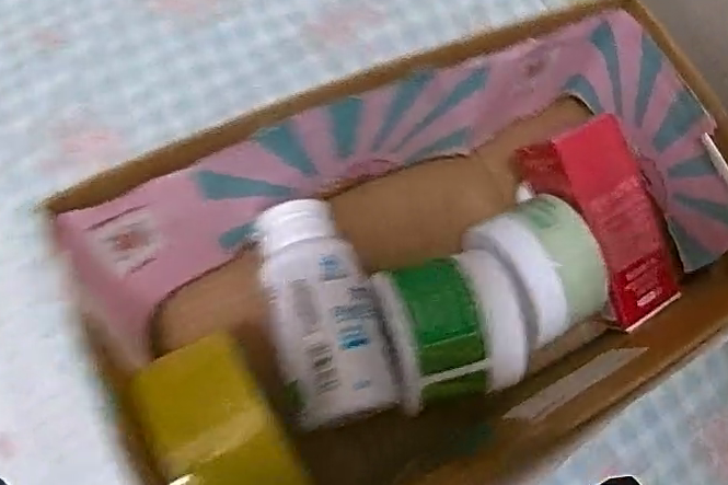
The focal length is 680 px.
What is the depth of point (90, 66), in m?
0.430
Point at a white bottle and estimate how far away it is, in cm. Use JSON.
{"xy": [324, 319], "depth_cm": 30.1}
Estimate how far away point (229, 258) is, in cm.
37.0
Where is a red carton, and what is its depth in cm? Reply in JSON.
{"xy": [612, 221], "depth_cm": 32.2}
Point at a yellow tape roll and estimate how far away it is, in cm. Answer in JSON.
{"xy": [218, 455], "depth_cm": 24.3}
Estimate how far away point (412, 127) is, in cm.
35.6
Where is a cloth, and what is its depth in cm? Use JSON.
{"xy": [81, 1], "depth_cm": 44.9}
